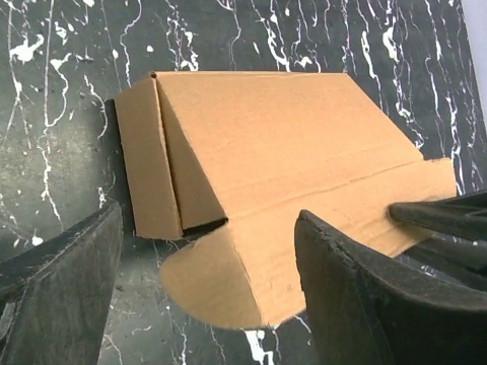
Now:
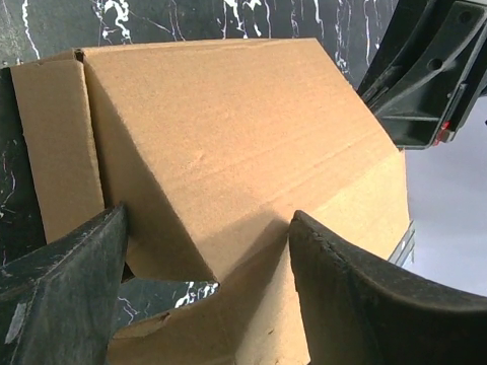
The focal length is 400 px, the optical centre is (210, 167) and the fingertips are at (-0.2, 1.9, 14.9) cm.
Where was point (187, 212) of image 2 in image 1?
[211, 172]
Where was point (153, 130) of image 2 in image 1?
[196, 122]
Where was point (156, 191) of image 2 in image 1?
[193, 159]
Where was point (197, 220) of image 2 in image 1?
[218, 178]
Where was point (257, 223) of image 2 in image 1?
[266, 188]
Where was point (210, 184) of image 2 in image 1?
[232, 159]
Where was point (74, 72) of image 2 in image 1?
[150, 85]
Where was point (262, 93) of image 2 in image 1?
[286, 107]
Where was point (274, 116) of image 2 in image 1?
[294, 123]
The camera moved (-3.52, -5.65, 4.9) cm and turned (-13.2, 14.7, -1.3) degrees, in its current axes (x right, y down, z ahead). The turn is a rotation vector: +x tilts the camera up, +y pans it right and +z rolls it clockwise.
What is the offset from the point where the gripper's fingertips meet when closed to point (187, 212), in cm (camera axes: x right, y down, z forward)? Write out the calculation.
Same point in image 1: (211, 172)
Lens distortion: small
Without the rotation = (211, 172) rotated by (13.2, -14.7, 1.3) degrees = (105, 75)
Parallax in y = 75 - 212 = -137 px
Pixels from centre = 75 - 167 = -92 px
Depth = (focal length × move down - pixels from centre × move ahead) / parallax = (400 × (-5.65) - (-92) × 4.9) / (-137) = (-2260 - (-450.8)) / (-137) = -1809.2 / (-137) = 13.2 cm
Right of the camera = (x - centre x) × depth / focal length = (187 - 210) × 13.2 / 400 = -0.8 cm
Down from the camera = (y - centre y) × depth / focal length = (212 - 167) × 13.2 / 400 = 1.5 cm
From the fingertips = (right, down, depth) - fingertips = (-0.8, 1.5, 13.2) - (-0.2, 1.9, 14.9) = (-0.6, -0.4, -1.7) cm
Is that point where the fingertips would close? maybe
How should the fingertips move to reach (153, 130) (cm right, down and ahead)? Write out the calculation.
Same point in image 1: (196, 122)
Lens distortion: small
Without the rotation = (196, 122) rotated by (13.2, -14.7, 1.3) degrees = (88, 18)
Parallax in y = 18 - 130 = -112 px
Pixels from centre = 18 - 167 = -149 px
Depth = (focal length × move down - pixels from centre × move ahead) / parallax = (400 × (-5.65) - (-149) × 4.9) / (-112) = (-2260 - (-730.1)) / (-112) = -1529.9 / (-112) = 13.7 cm
Right of the camera = (x - centre x) × depth / focal length = (153 - 210) × 13.7 / 400 = -2.0 cm
Down from the camera = (y - centre y) × depth / focal length = (130 - 167) × 13.7 / 400 = -1.3 cm
From the fingertips = (right, down, depth) - fingertips = (-2.0, -1.3, 13.7) - (-0.2, 1.9, 14.9) = (-1.8, -3.2, -1.2) cm
Is that point where the fingertips would close? no
